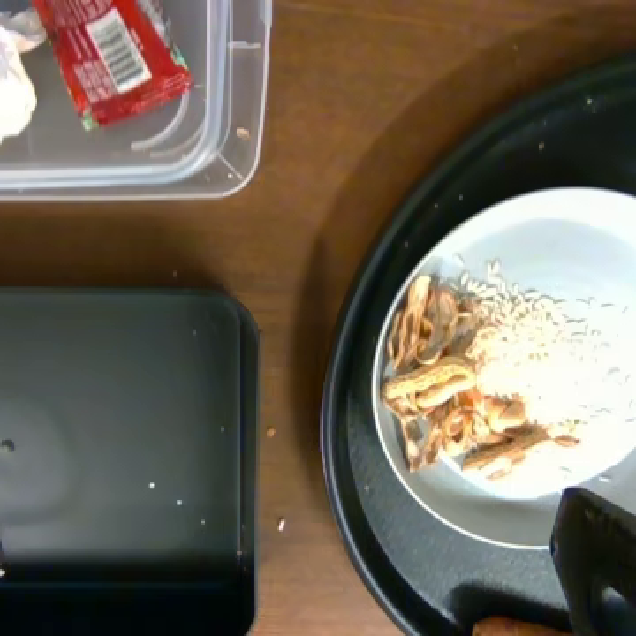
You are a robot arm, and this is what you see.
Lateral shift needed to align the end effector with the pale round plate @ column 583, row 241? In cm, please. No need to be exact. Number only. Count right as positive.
15
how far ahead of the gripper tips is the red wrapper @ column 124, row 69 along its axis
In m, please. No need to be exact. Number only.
0.20
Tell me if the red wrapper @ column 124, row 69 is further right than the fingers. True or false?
false
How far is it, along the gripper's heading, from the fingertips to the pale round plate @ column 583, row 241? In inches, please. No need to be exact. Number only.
8
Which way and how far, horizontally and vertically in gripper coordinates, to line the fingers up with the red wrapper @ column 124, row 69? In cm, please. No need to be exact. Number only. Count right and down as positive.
[-7, -6]
